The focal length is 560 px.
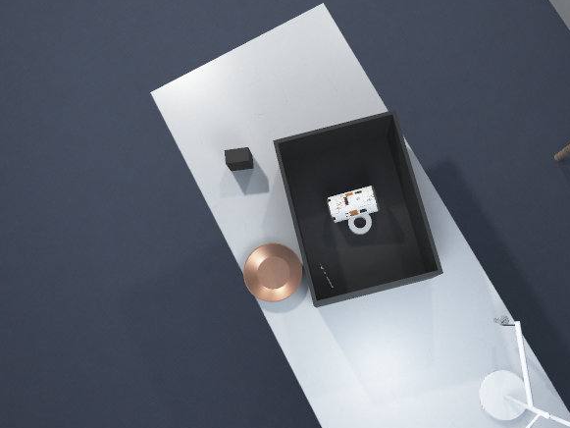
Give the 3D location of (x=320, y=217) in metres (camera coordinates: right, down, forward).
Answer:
(0.092, 0.009, 1.456)

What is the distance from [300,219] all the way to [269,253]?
121 millimetres

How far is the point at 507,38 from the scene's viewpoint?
7.305ft

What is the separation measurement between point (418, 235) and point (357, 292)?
0.244 meters

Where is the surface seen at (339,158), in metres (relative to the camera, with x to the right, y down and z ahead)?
(0.146, -0.147, 1.480)

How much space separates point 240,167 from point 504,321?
29.59 inches

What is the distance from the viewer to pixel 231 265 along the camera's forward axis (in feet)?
7.096

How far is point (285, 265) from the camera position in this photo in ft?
4.725

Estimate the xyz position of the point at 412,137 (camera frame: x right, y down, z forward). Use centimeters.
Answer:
(50.4, -30.0, 218.8)

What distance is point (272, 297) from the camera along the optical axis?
55.69 inches

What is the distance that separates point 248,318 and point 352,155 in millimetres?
901

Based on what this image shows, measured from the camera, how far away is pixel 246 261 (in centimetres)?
143.2

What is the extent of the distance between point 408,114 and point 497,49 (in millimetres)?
455

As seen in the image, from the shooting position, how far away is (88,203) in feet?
7.422

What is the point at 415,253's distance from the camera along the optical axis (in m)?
1.415

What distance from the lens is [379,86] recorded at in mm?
2240

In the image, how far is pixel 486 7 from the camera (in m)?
2.260

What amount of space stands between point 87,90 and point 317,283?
1.459 metres
